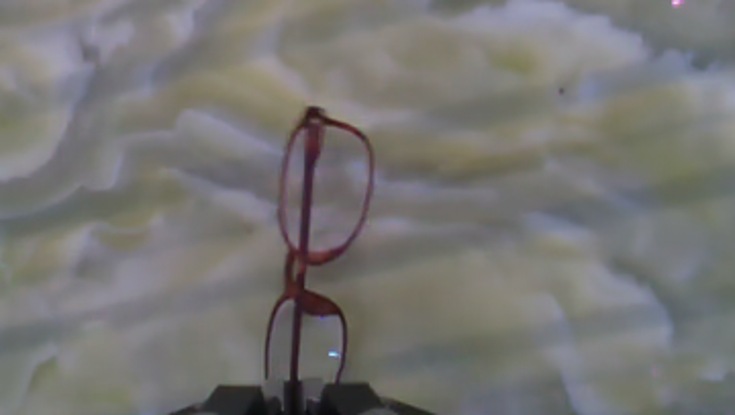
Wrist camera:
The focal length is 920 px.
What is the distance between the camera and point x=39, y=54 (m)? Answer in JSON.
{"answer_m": 0.284}

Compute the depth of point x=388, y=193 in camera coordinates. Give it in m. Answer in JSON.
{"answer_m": 0.299}

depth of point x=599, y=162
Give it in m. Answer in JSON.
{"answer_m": 0.294}

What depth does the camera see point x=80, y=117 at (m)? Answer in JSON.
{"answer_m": 0.291}

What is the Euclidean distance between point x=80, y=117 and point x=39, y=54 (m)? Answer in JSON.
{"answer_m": 0.024}

